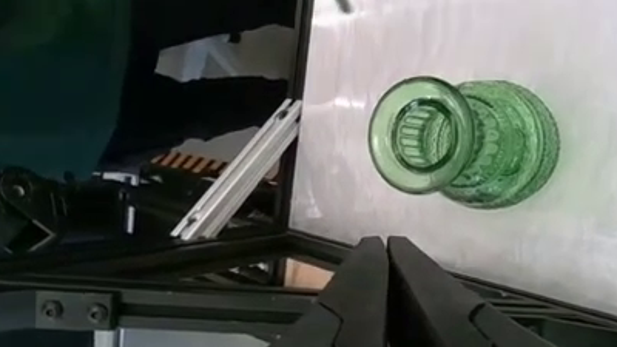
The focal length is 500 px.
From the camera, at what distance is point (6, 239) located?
47.7cm

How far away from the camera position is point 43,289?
0.224 metres

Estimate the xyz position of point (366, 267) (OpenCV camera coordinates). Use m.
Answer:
(0.010, 0.017, 0.087)

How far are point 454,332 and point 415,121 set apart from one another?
15.4 centimetres

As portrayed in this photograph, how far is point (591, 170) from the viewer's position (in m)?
0.283

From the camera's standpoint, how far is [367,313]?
0.070 metres

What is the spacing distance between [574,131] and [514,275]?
0.319 feet

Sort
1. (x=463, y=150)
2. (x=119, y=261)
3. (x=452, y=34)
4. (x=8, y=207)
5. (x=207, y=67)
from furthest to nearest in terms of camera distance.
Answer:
(x=207, y=67), (x=8, y=207), (x=452, y=34), (x=119, y=261), (x=463, y=150)

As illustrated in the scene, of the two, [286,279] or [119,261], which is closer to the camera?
[119,261]

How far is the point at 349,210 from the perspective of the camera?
15.43 inches

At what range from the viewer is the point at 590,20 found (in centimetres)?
28.3

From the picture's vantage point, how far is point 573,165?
0.949ft

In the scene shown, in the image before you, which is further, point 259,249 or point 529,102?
point 259,249

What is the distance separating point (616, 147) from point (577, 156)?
0.021 metres

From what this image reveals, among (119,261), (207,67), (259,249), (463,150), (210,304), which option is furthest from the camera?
(207,67)

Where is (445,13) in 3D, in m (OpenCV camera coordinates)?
(0.095, -0.111, 0.340)

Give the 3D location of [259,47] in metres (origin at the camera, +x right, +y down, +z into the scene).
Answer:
(-0.154, -0.407, 1.621)

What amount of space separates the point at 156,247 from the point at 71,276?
75 millimetres

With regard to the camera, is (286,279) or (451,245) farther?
(286,279)

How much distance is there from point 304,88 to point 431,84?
0.733 ft

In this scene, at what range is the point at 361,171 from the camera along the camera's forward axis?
38.5 cm

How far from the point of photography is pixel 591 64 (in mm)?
283

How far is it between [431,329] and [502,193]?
0.201 meters
